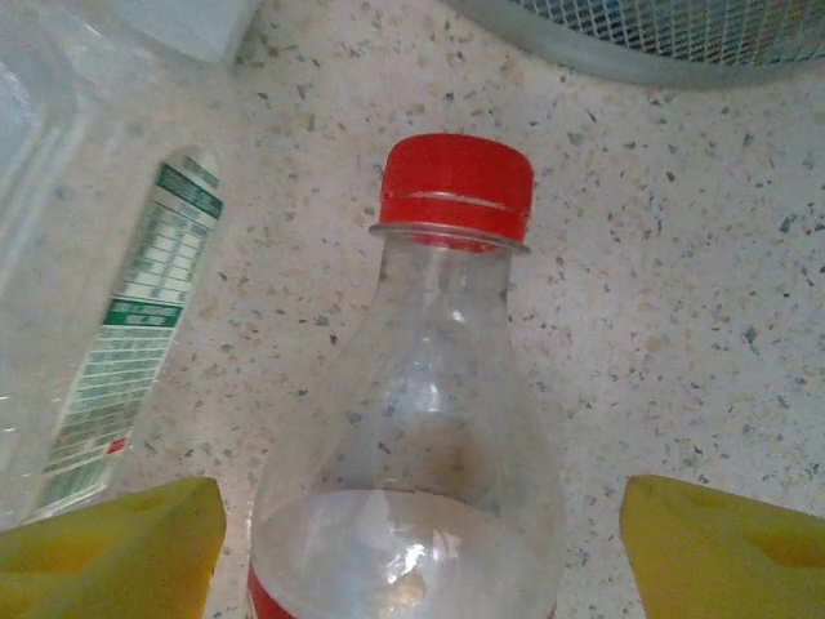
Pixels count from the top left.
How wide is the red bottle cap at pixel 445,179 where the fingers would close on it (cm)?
1.7 cm
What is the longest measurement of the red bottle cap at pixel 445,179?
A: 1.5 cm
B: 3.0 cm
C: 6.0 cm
B
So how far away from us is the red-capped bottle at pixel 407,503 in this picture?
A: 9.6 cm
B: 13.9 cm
A
